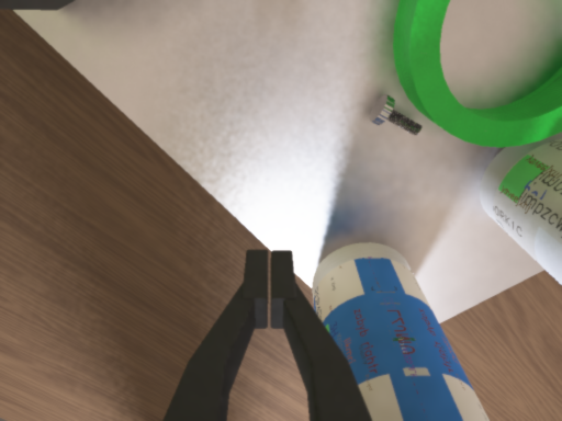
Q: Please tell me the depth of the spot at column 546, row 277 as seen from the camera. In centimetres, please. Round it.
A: 23 centimetres
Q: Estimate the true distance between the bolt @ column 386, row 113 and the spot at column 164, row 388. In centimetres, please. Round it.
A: 28 centimetres
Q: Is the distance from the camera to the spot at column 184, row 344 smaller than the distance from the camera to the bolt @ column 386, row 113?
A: No
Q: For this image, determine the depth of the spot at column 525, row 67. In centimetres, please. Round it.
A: 17 centimetres
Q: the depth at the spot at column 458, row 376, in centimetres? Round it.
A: 14 centimetres
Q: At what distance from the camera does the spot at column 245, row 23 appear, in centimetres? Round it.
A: 16 centimetres
